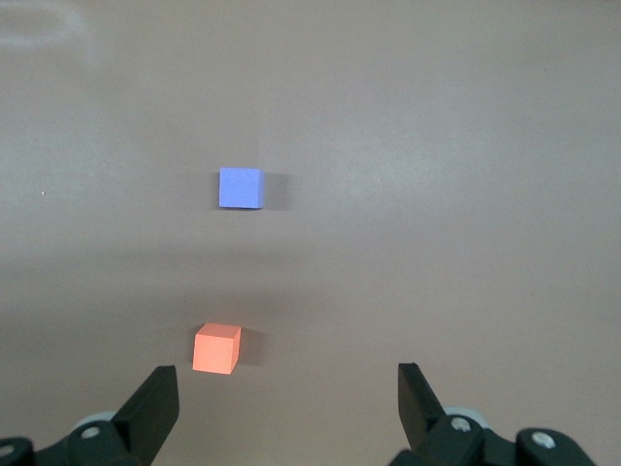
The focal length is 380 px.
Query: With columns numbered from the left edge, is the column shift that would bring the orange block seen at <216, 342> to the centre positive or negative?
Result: Positive.
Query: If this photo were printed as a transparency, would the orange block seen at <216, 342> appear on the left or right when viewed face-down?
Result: Right.
